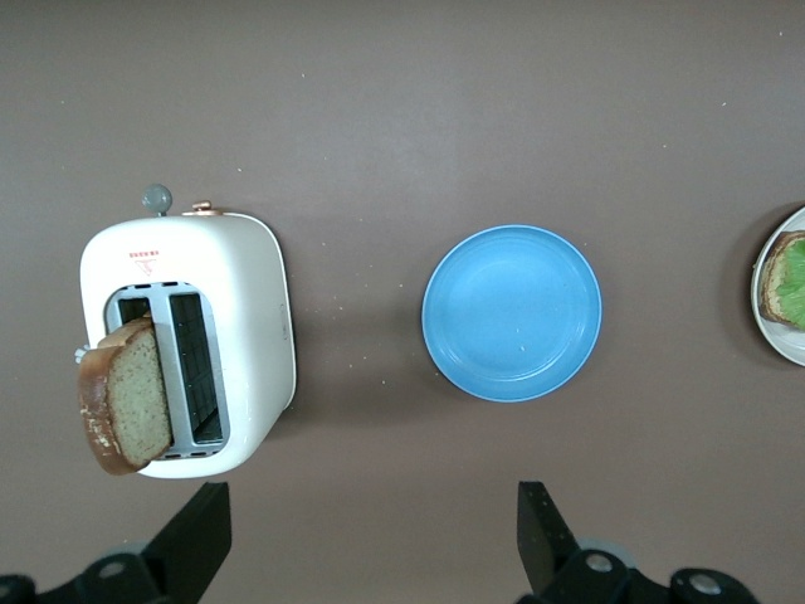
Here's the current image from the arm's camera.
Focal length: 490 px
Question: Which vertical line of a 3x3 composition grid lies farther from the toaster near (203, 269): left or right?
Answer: right

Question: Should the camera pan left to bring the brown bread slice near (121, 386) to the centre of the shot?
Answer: yes

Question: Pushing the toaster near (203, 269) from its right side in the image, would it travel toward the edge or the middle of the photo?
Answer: the edge

